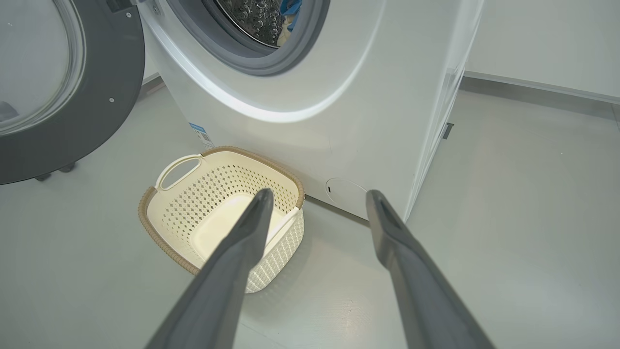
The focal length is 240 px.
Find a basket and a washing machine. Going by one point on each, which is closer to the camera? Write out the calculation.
Basket: at (190, 211), depth ~ 55.0 cm
Washing machine: at (311, 81), depth ~ 35.0 cm
Comparison: 35.0 < 55.0
Closer to the camera: washing machine
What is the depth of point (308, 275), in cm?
47.1
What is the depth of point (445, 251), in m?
0.47
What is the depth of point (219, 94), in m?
0.47
